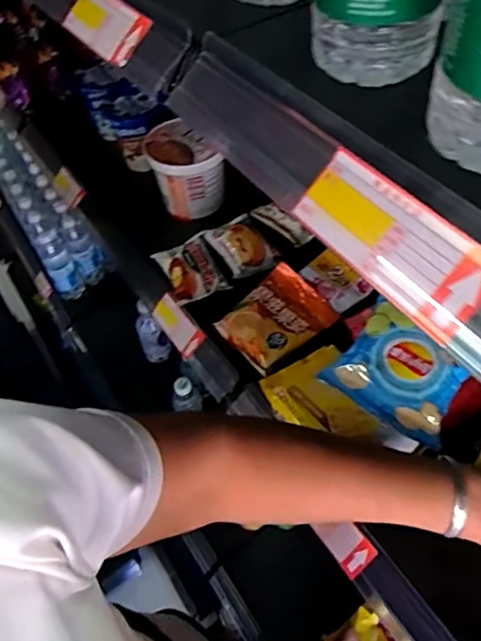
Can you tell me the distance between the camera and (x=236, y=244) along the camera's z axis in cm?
68.5

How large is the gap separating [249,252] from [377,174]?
1.509ft

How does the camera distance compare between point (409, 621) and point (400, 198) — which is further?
point (409, 621)

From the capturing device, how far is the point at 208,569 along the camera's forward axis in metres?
1.053

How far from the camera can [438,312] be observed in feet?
0.660

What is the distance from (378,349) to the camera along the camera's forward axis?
523 mm

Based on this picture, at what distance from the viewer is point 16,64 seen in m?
0.901

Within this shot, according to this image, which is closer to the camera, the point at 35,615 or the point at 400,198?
the point at 400,198

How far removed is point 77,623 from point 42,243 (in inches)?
44.82

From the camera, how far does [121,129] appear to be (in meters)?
0.764

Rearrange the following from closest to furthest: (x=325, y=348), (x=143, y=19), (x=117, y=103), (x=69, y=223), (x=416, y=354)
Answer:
(x=143, y=19)
(x=416, y=354)
(x=325, y=348)
(x=117, y=103)
(x=69, y=223)

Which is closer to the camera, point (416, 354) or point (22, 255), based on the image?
point (416, 354)

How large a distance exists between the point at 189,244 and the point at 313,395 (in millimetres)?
275

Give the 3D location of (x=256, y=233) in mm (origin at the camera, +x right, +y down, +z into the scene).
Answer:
(22, -117, 699)

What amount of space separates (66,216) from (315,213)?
1141 mm

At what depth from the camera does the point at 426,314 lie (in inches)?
8.05

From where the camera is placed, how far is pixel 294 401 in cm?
54.9

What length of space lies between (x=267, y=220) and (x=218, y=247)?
0.086 metres

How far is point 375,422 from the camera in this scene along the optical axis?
1.722ft

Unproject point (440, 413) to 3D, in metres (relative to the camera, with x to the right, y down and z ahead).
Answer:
(0.181, 0.082, 0.491)

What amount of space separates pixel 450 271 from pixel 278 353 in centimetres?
41.5

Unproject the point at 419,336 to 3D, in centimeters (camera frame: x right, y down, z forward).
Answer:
(17.4, 1.4, 51.9)

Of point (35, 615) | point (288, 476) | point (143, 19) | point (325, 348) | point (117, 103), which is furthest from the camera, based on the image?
point (117, 103)
